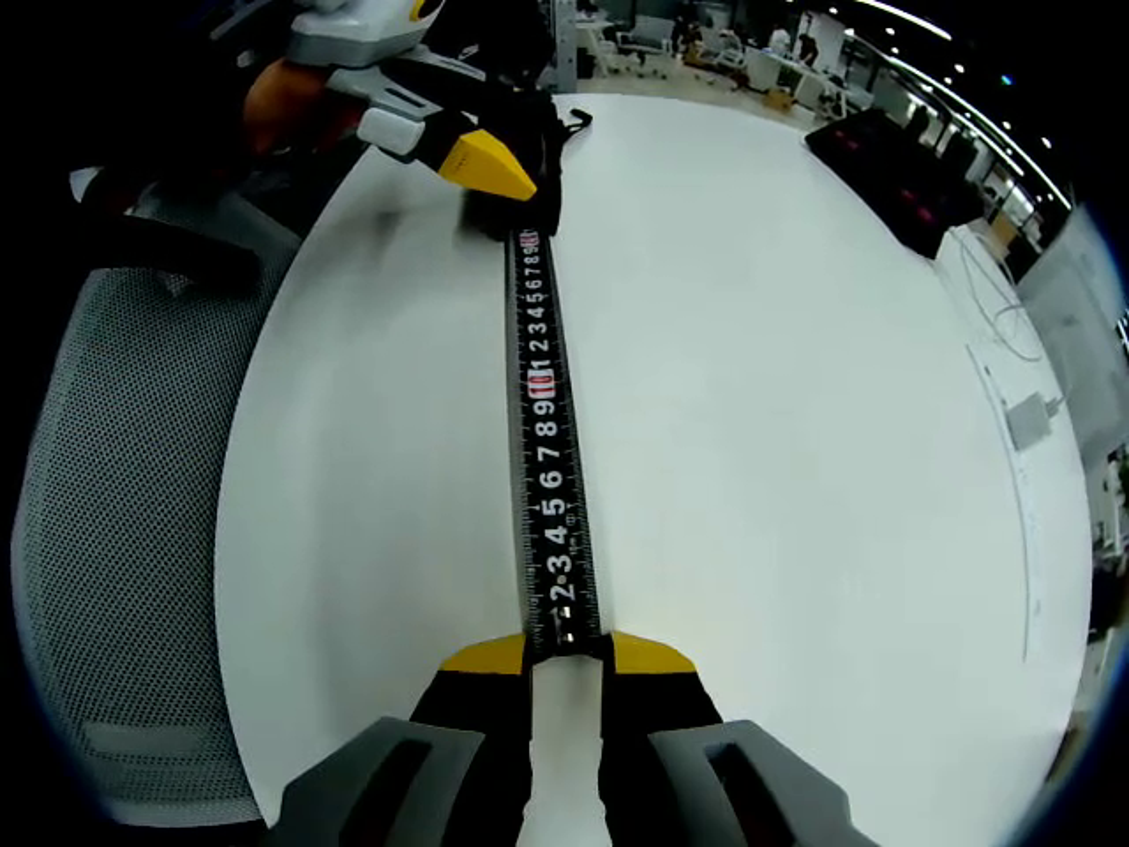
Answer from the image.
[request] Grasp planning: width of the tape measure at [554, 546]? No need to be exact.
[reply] ~1in.
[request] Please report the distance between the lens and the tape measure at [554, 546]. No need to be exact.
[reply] ~5in.
